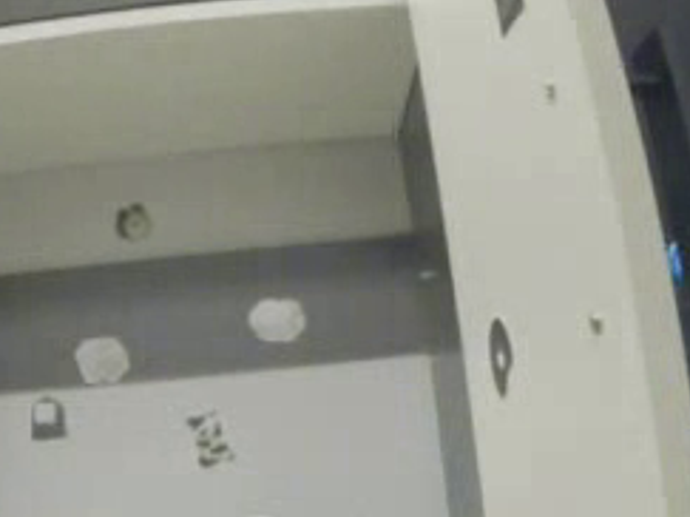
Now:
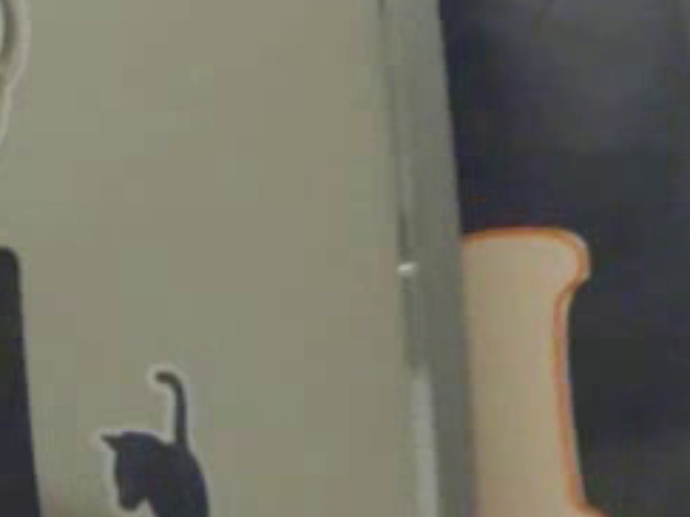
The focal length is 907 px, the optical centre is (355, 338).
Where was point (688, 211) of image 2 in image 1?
hidden
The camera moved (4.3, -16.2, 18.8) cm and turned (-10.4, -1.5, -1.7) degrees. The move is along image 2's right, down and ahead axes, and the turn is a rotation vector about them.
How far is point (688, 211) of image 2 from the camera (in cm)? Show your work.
In image 1: hidden, so can't triangulate
Depth ≈ 68.7 cm
